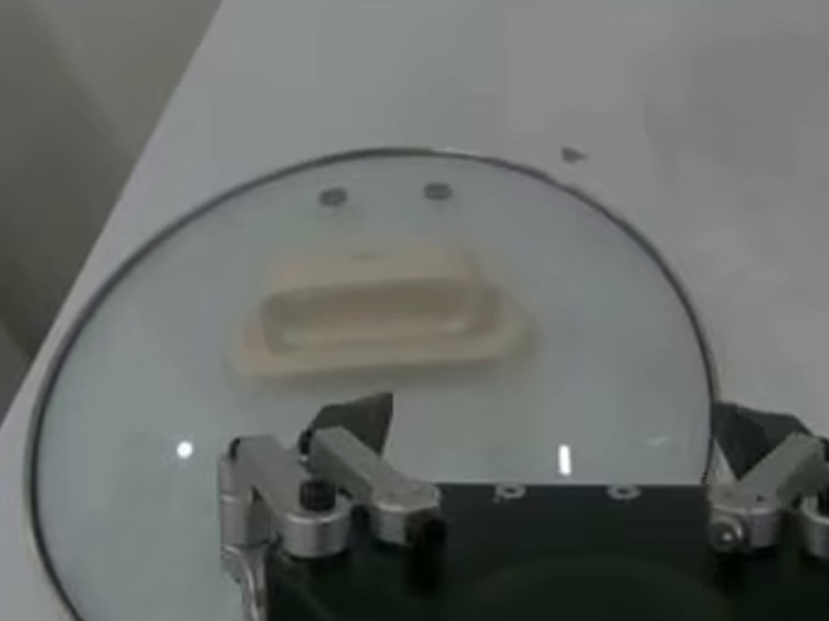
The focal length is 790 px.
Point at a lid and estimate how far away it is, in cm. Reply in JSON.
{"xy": [415, 274], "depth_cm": 30.9}
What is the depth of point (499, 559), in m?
0.14
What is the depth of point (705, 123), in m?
0.47
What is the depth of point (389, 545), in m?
0.15
